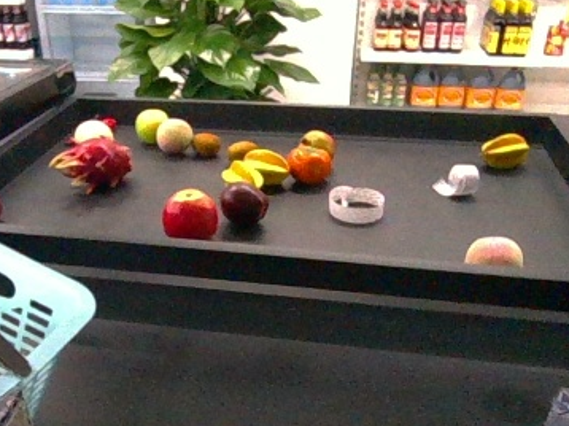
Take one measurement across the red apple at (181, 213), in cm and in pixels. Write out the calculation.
True span: about 9.1 cm
Edges: (162, 213), (216, 213)
Span in pixels = 216 - 162 = 54 px
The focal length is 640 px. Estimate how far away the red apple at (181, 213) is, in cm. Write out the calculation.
Distance from the camera = focal length * true span / span in pixels = 640 * 9.1 / 54 = 107.9 cm
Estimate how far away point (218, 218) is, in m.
1.164
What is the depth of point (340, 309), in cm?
80.9
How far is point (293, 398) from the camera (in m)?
0.748
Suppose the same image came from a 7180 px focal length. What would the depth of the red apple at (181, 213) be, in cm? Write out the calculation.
Distance from the camera = focal length * true span / span in pixels = 7180 * 9.1 / 54 = 1210.0 cm
